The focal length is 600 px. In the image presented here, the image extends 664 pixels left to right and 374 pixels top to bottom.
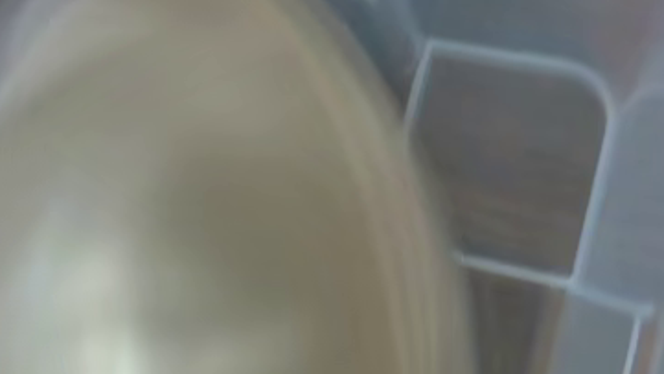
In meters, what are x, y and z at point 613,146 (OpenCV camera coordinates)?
(0.097, -0.014, 0.198)

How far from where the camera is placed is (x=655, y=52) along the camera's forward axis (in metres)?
0.201

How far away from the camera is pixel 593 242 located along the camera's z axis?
193 millimetres

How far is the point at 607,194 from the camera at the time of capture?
0.195 meters

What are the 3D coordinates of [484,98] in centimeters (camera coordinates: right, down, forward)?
(5.5, -3.1, 21.2)

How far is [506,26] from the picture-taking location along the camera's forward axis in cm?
21.7

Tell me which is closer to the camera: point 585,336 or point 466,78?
point 585,336

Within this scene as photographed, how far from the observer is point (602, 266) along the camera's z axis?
0.191 meters

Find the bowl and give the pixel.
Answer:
[146, 317]

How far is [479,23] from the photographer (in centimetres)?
22.0

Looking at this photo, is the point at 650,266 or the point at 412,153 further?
the point at 412,153

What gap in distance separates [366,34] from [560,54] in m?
0.072

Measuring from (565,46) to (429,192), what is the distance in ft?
0.234

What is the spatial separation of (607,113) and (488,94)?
0.138 feet

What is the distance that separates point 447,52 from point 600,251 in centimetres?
9.0

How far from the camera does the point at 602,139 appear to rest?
199 mm

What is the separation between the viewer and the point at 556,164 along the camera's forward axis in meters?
0.200
